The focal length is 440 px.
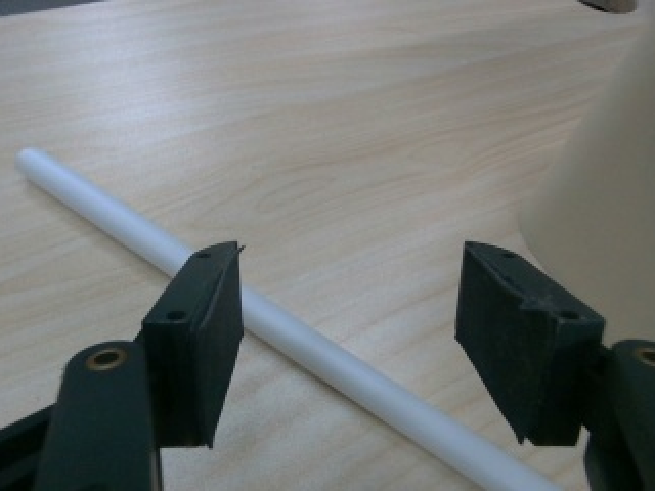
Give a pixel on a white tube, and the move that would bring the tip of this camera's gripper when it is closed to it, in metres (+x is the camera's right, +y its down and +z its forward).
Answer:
[287,334], offset (-0.020, 0.022, 0.031)

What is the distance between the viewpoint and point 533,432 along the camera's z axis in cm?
7.6

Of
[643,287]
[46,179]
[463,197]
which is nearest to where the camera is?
[643,287]

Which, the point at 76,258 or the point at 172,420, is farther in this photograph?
the point at 76,258

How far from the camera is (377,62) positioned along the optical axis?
0.240m

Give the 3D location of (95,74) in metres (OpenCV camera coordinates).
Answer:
(-0.113, -0.083, 0.211)

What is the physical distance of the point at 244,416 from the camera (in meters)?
0.136

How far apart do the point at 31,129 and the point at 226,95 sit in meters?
0.087

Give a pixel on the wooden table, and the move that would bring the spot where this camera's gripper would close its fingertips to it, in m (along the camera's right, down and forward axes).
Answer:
(324, 113), offset (-0.009, -0.070, 0.100)

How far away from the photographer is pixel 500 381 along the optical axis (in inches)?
3.39

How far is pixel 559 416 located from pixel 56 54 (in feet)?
0.844

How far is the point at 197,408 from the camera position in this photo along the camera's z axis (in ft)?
0.235

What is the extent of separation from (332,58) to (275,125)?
0.061 meters

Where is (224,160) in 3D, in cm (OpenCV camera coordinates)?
(-4.5, -3.7, 19.0)

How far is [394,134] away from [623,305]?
4.58 inches

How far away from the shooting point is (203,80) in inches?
8.53

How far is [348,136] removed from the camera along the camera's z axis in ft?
0.678

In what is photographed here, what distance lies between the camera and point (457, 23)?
26.9cm

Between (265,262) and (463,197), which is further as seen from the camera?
(463,197)
